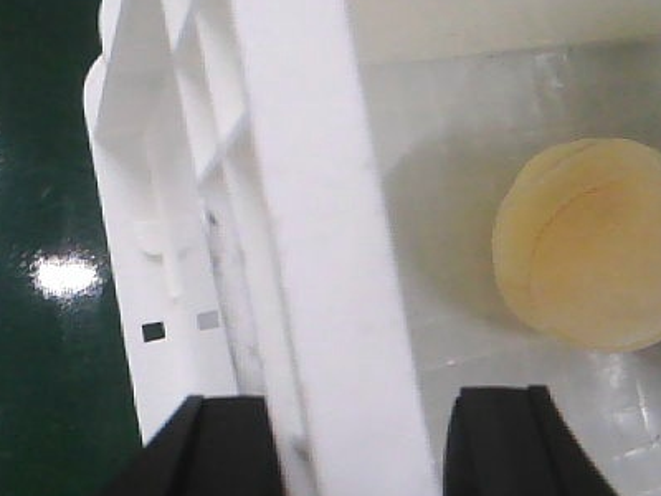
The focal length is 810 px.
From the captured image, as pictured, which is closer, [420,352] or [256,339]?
[256,339]

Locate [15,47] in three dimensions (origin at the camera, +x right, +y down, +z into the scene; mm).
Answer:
(-146, -94, 391)

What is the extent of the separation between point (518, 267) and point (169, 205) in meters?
0.14

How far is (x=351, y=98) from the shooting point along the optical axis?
97 millimetres

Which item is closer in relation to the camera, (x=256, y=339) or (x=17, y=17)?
(x=256, y=339)

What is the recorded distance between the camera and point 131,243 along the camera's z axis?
36.1 cm

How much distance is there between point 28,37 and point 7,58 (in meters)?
0.01

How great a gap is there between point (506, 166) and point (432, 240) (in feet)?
0.16

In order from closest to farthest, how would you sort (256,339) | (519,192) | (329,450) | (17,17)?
(329,450), (256,339), (519,192), (17,17)

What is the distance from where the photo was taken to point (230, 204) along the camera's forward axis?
0.421ft

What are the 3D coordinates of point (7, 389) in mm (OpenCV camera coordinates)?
(-136, 60, 356)

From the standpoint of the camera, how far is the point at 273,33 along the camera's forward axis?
9.7 centimetres

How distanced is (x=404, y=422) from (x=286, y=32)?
47 mm

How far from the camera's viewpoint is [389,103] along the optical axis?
357mm

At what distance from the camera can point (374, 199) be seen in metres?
0.10

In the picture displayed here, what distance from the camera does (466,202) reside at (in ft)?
1.15

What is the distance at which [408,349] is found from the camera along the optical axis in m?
0.09
